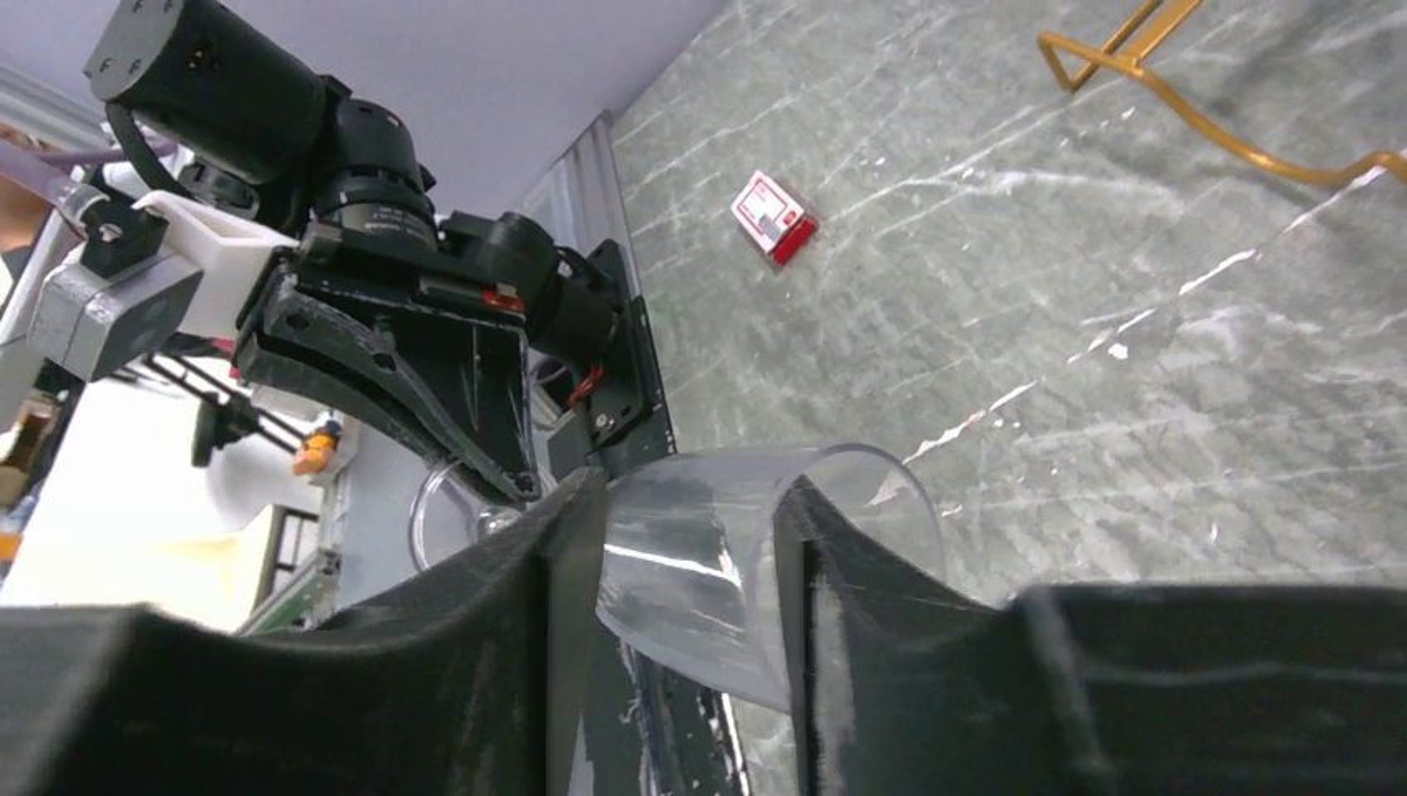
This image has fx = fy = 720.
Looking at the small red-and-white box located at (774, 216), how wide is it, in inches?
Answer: Close to 1.5 in.
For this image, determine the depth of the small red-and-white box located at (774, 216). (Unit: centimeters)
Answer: Roughly 48.2 cm from the viewpoint.
